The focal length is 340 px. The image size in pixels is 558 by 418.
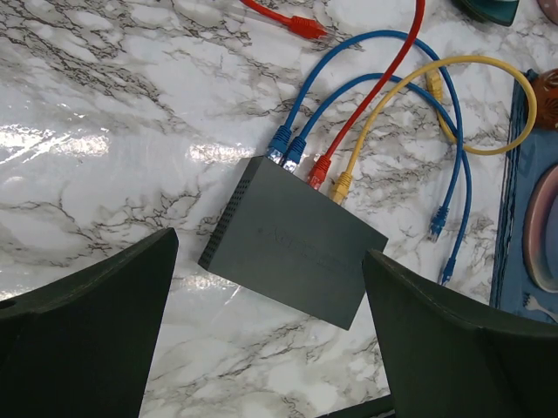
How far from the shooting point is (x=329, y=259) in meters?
0.306

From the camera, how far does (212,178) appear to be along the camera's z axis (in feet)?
0.902

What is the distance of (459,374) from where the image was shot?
7.3 cm

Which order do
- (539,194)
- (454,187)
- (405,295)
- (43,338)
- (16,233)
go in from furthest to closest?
(539,194), (454,187), (16,233), (405,295), (43,338)

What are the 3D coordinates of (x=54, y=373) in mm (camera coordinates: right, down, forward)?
(-46, 32, 68)

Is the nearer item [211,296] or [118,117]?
[118,117]

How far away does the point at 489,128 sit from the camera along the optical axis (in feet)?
1.465

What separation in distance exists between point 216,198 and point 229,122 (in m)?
0.063

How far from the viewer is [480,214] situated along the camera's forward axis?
1.488 ft

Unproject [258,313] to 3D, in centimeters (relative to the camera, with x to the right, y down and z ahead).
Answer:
(-2.0, 9.0, 30.6)

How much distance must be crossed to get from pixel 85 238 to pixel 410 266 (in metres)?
0.331

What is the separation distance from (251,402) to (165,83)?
28.3 centimetres

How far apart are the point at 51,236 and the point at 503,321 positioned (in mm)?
253

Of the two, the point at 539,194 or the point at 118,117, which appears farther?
the point at 539,194

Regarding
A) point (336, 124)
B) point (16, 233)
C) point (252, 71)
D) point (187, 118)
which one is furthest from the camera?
point (336, 124)

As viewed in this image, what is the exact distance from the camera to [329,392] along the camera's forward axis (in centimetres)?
35.4

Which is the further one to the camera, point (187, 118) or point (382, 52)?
point (382, 52)

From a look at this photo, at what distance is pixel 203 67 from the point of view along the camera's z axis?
0.263 meters

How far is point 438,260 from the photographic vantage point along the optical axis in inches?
16.50

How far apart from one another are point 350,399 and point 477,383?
34.9 cm

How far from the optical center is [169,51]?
0.822ft

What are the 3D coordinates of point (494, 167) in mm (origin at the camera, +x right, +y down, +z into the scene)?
(290, -62, 459)

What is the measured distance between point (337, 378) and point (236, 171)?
242 millimetres
